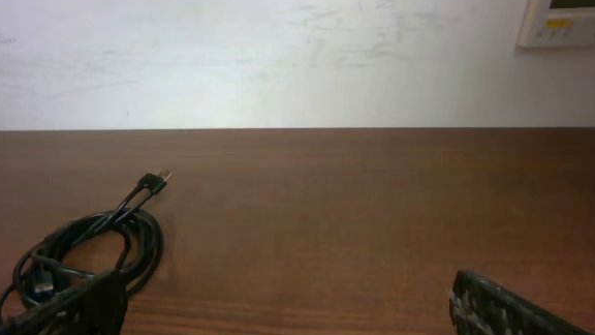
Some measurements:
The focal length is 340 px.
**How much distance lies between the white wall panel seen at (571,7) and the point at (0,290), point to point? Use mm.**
Somewhere around 803mm.

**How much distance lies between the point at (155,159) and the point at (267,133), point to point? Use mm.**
Somewhere around 195mm.

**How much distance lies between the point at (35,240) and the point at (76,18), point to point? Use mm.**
Somewhere around 384mm.

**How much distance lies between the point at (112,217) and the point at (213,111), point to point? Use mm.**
Somewhere around 301mm.

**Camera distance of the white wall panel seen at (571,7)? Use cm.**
50.4cm, roughly.

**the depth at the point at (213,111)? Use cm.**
Around 62.5cm.

